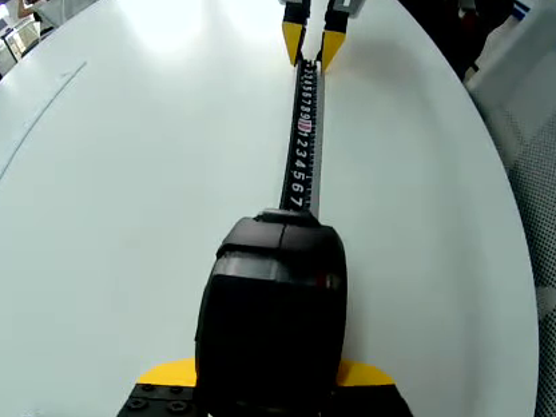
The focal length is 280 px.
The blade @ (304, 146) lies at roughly 207 millimetres from the camera.
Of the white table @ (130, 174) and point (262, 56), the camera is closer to the white table @ (130, 174).
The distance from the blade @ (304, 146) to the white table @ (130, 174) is 141 millimetres.
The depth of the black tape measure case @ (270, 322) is 71 millimetres.
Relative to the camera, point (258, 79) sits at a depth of 267 millimetres.
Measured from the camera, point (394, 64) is 286 millimetres away.
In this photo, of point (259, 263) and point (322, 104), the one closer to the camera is point (259, 263).
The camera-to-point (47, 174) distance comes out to 221 millimetres.
